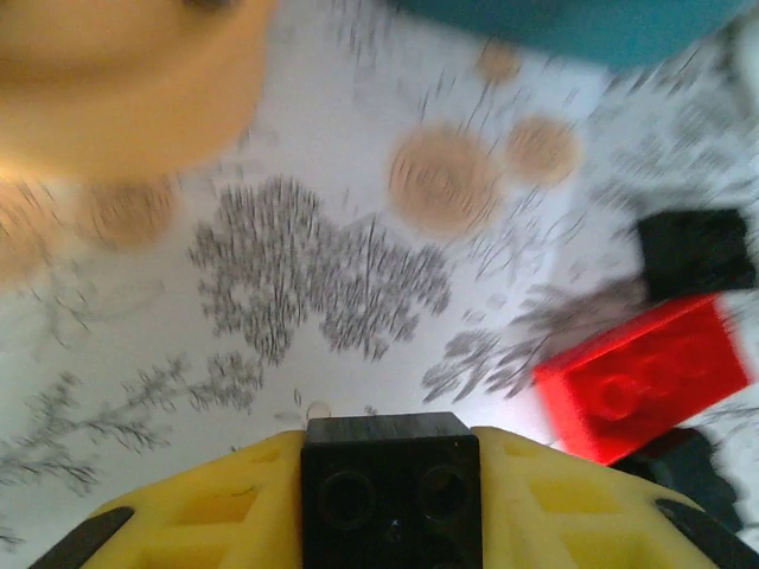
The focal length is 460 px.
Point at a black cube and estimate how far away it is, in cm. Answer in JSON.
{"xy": [699, 250], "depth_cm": 15.7}
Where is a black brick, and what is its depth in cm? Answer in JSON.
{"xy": [391, 492], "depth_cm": 7.6}
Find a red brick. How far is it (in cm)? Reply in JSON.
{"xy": [645, 378], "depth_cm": 14.5}
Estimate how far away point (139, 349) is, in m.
0.141
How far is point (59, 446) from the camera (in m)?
0.133
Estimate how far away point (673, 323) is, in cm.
15.0
